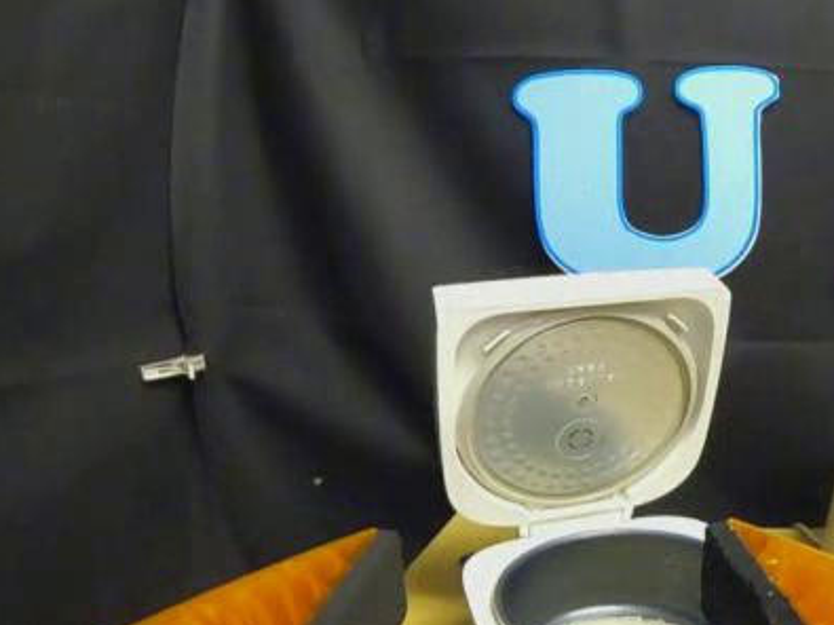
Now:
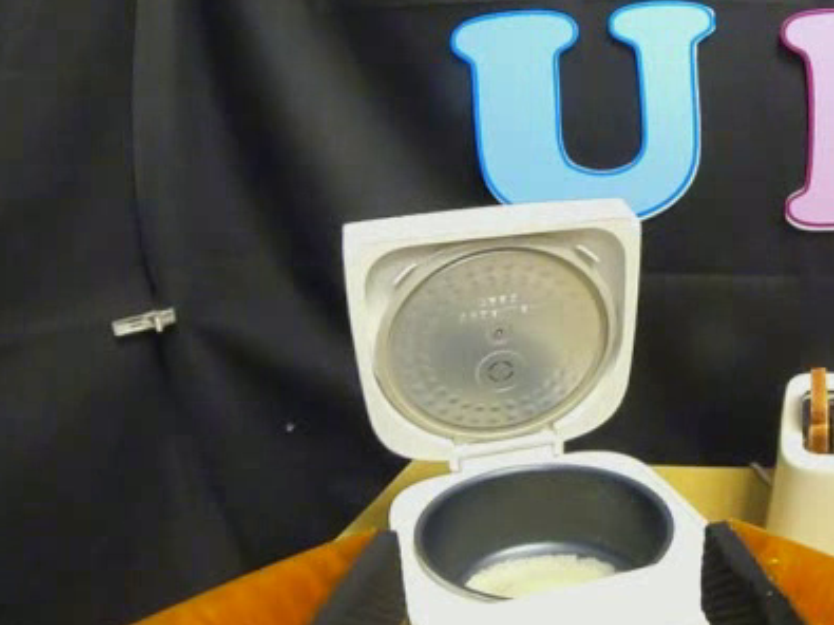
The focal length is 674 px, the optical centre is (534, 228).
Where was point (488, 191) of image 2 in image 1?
[546, 253]
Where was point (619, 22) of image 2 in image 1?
[685, 85]
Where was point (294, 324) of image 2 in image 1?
[333, 378]
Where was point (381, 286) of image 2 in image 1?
[471, 352]
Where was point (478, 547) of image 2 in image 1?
[549, 609]
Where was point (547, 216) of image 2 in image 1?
[640, 285]
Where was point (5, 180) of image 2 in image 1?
[37, 211]
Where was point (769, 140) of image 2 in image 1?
[826, 208]
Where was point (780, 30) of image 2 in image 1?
out of view
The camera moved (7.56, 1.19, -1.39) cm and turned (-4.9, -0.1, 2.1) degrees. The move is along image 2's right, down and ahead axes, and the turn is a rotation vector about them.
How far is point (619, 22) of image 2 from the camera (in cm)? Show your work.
Match in image 1: (685, 85)
Lens distortion: too large to triangulate
Depth by eye ≈ 81.2 cm
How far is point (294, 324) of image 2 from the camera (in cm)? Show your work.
Match in image 1: (333, 378)
Lens distortion: too large to triangulate
Depth by eye ≈ 96.9 cm
